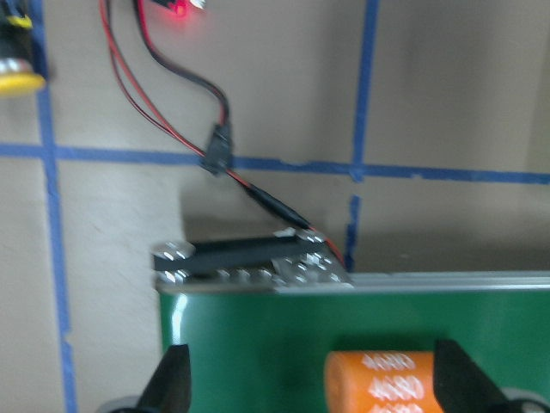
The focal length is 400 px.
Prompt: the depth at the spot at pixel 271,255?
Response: The camera is 0.301 meters from the spot at pixel 271,255.

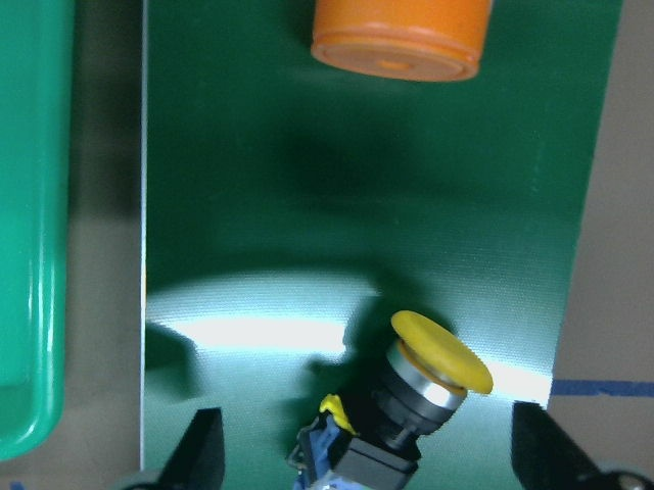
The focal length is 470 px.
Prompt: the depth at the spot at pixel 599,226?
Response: The camera is 0.252 meters from the spot at pixel 599,226.

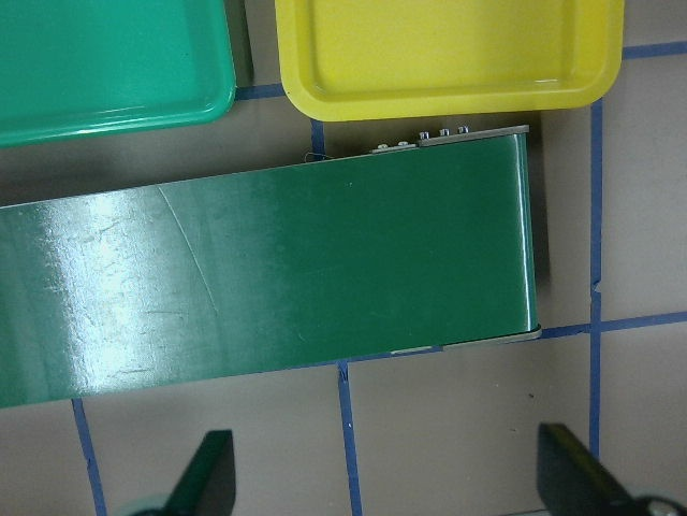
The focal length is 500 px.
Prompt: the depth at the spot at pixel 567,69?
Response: The camera is 0.404 meters from the spot at pixel 567,69.

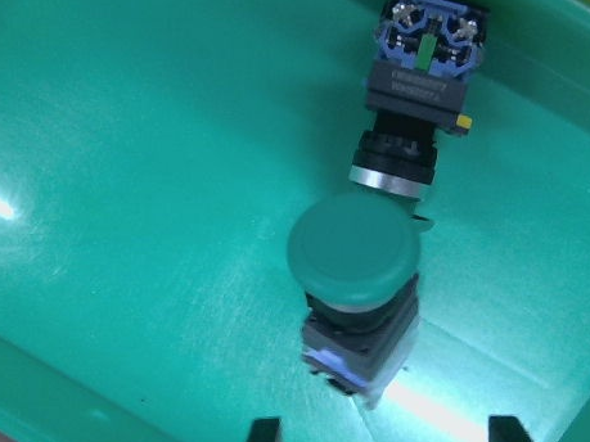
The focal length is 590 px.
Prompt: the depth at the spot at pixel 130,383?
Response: The camera is 0.266 meters from the spot at pixel 130,383.

